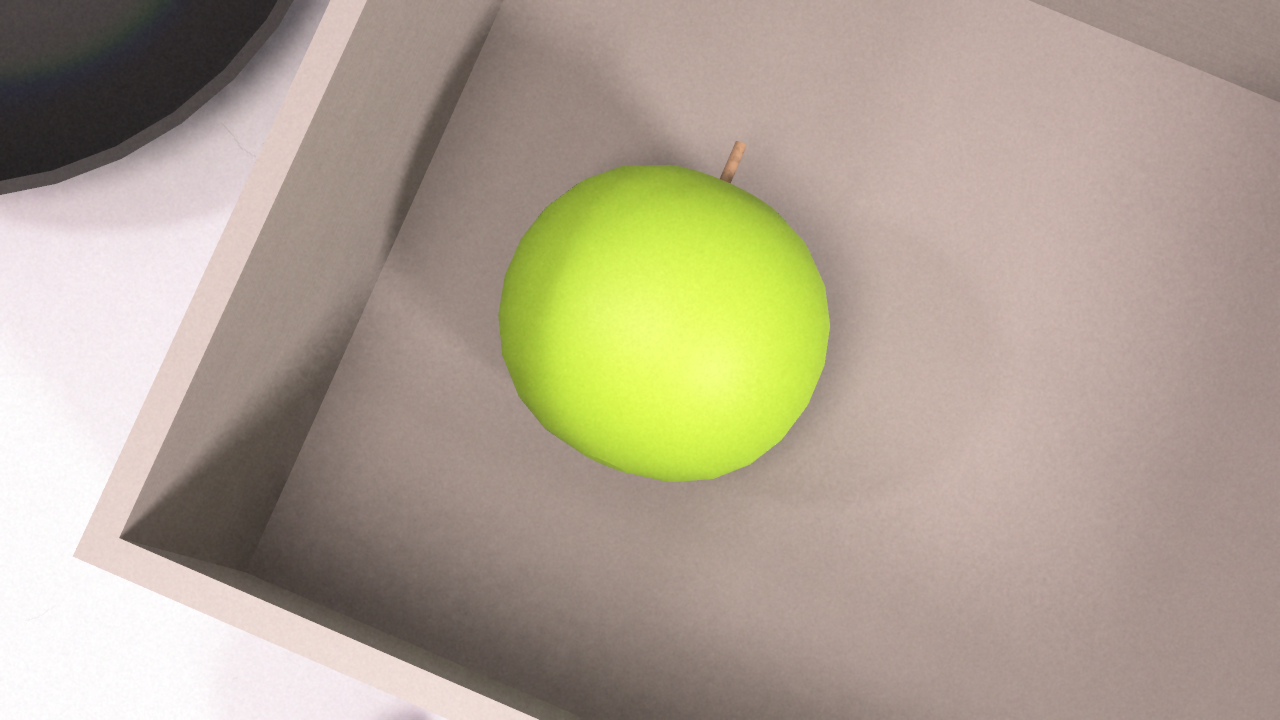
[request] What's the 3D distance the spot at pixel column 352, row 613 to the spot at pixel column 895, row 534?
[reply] approximately 12.0 centimetres
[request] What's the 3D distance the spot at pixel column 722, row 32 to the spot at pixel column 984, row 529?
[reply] approximately 12.7 centimetres
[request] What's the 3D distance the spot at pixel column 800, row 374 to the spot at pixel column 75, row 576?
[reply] approximately 16.9 centimetres
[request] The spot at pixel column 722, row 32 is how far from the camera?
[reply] approximately 48.6 centimetres
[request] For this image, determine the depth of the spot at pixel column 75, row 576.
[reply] approximately 47.0 centimetres
